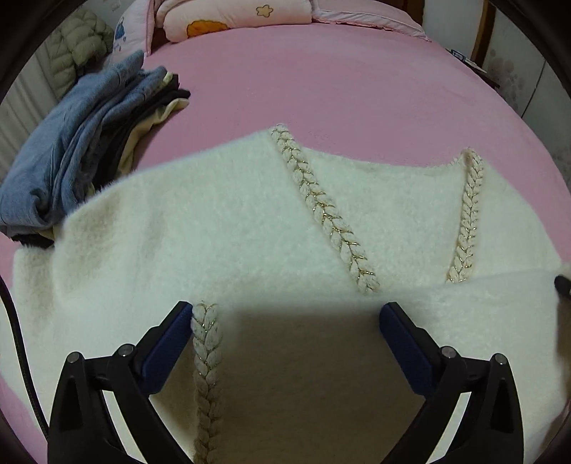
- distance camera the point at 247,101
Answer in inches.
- It's 8.8 inches away.
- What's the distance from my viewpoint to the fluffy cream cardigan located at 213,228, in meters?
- 0.133 meters from the camera.
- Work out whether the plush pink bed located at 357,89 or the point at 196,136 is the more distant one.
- The plush pink bed located at 357,89, I'd say.
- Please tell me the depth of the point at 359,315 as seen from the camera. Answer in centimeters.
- About 10.9 centimeters.
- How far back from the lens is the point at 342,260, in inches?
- Approximately 4.8 inches.
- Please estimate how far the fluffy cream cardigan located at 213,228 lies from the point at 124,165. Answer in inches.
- Around 5.8 inches, point to point.
